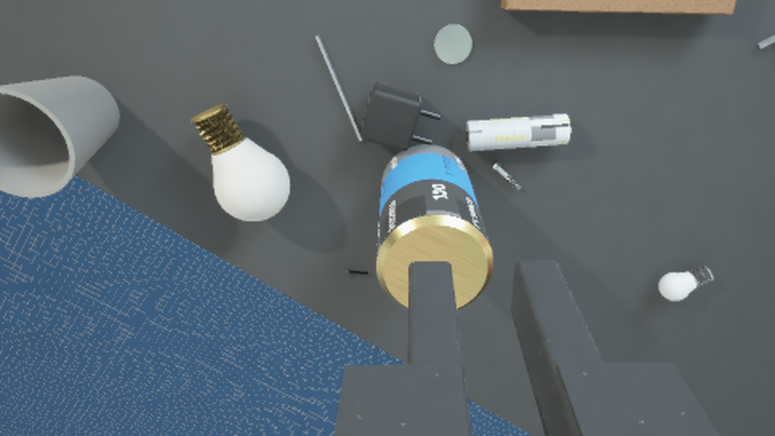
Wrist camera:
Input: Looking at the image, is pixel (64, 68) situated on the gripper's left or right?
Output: Left.
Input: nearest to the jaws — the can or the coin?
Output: The can.
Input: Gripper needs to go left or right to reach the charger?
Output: Left.
